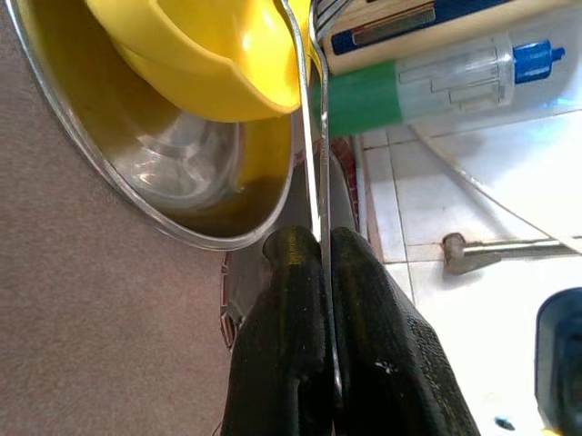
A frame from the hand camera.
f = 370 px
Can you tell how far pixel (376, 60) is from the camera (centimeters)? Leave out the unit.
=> 32.3
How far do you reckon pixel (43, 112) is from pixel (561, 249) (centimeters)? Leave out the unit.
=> 56.8
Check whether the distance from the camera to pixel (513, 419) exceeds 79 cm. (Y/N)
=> N
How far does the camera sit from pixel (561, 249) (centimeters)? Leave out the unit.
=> 47.4
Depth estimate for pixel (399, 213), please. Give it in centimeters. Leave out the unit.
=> 55.2
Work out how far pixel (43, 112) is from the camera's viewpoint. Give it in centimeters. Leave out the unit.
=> 11.8
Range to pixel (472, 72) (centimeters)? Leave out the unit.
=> 29.5
